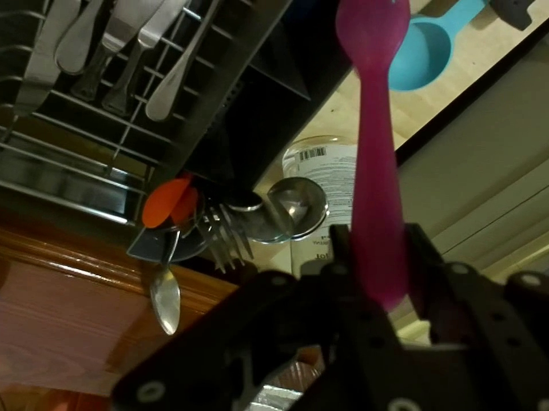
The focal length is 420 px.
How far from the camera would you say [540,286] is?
0.368ft

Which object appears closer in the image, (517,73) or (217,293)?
(217,293)

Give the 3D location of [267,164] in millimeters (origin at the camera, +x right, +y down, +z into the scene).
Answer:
(-5, -29, 299)

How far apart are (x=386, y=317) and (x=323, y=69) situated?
0.675ft

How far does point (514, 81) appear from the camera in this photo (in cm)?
86.3

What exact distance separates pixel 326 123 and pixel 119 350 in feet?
1.140

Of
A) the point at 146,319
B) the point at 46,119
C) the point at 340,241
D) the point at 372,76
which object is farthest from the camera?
the point at 146,319

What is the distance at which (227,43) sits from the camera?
13.39 inches

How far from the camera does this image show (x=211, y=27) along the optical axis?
1.077ft

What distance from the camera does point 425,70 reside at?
1.296ft

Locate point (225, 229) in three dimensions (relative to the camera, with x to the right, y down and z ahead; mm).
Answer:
(-31, 15, 267)

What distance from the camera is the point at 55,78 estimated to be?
0.354 metres

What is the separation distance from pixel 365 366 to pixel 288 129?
22.5 cm

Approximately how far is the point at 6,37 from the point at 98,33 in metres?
0.066

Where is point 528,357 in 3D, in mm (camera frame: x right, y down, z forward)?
(50, 30, 80)

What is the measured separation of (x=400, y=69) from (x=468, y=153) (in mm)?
593

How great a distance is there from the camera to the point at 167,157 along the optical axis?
383mm

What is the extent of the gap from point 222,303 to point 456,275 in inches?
2.67

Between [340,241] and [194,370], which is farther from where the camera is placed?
[340,241]

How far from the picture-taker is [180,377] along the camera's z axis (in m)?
0.085

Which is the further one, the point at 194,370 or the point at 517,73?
the point at 517,73

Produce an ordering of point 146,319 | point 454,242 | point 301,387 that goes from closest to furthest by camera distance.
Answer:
1. point 146,319
2. point 301,387
3. point 454,242

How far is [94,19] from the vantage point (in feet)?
1.038
